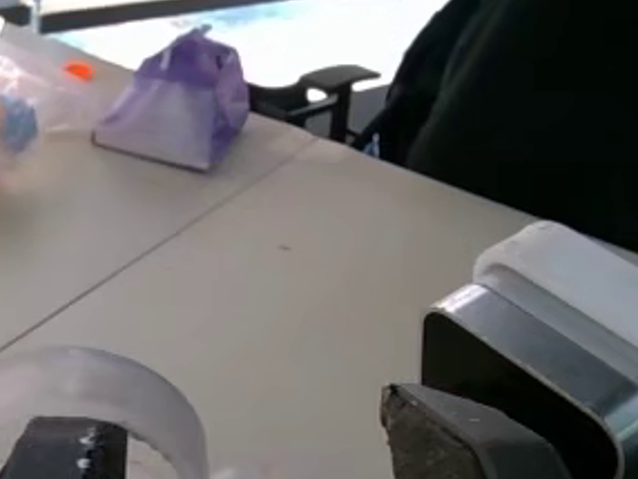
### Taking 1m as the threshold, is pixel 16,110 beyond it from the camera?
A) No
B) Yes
A

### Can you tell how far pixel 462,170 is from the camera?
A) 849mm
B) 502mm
A

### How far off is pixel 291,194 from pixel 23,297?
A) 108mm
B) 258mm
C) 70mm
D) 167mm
B

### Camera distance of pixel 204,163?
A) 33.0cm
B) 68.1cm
B

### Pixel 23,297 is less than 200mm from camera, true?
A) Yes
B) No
B

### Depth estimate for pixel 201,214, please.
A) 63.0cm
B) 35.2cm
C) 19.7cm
A

